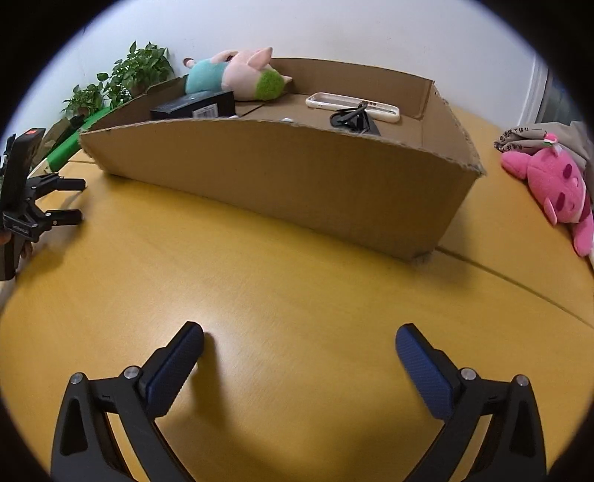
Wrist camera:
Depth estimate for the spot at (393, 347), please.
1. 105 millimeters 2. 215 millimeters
1

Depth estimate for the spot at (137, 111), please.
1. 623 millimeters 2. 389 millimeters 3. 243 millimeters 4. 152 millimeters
3

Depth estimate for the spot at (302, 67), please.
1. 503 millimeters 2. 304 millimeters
2

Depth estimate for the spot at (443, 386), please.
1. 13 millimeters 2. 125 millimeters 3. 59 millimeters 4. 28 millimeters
3

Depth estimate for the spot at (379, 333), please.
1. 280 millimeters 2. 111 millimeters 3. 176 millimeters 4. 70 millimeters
2

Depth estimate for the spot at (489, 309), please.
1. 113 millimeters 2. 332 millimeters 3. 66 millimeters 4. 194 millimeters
1

